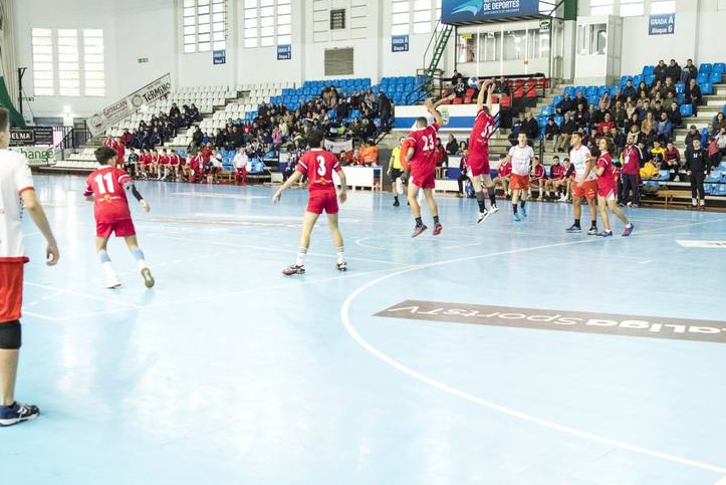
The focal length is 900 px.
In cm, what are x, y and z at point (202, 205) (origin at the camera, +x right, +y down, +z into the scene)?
(-405, -92, 2308)

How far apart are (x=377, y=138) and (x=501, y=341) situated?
24.9m

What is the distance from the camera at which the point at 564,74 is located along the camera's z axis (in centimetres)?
3099

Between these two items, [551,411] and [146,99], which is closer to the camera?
[551,411]

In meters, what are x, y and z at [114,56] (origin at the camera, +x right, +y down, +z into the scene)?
(-12.29, -9.17, 45.98)

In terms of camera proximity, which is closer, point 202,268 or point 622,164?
point 202,268

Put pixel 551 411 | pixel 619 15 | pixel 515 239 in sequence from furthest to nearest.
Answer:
1. pixel 619 15
2. pixel 515 239
3. pixel 551 411

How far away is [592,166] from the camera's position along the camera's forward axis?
1568 cm

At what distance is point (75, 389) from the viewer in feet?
20.0

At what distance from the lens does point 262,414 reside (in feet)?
18.0

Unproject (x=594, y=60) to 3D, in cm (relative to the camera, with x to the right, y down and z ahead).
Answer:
(776, -605, 3030)

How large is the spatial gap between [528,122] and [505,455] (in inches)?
952

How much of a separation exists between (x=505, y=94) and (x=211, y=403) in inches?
1038

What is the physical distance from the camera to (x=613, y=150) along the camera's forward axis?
25.5m

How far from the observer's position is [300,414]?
5.48 m

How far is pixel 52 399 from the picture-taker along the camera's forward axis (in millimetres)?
5870

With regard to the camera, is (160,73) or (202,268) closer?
(202,268)

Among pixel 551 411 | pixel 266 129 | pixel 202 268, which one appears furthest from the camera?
pixel 266 129

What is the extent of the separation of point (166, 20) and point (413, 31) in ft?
47.1

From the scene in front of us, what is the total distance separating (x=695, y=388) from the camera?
6018mm

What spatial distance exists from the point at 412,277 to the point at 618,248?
4455 millimetres

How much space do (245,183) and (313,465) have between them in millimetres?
29464

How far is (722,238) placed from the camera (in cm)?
1557
